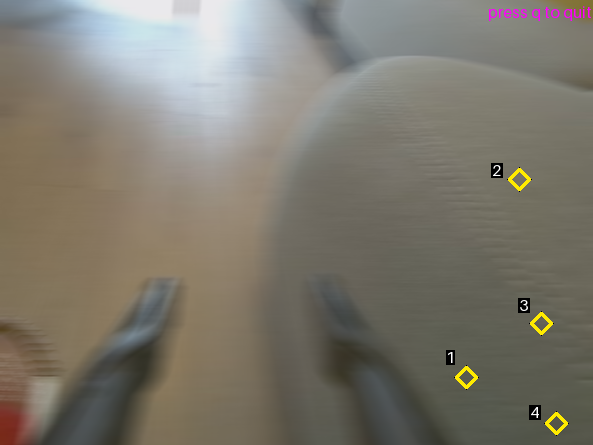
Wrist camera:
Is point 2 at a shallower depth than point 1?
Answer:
no
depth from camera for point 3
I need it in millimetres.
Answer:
156 millimetres
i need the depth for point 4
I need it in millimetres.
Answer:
138 millimetres
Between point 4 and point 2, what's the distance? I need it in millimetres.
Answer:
119 millimetres
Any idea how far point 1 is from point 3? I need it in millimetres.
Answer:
40 millimetres
